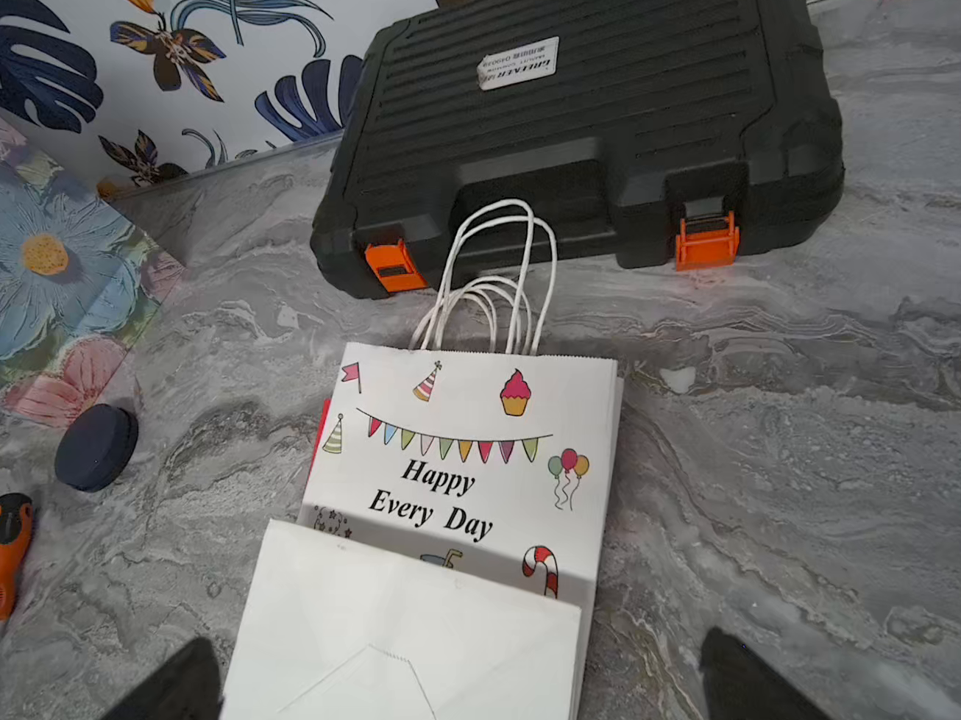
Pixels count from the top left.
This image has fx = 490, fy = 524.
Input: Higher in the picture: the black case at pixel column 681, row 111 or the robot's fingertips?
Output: the black case at pixel column 681, row 111
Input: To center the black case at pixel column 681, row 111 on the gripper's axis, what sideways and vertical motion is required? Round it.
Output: right 14 cm and up 9 cm
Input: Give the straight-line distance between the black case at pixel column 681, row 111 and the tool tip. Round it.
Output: ~35 cm
